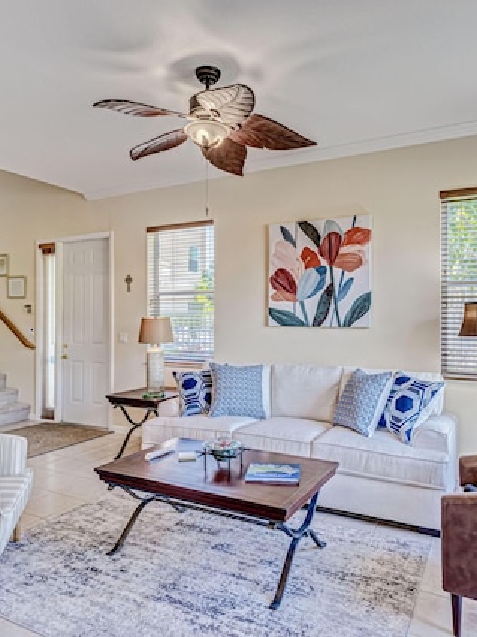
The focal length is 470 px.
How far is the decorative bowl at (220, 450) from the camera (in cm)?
267.6
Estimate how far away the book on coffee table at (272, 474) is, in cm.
243.6
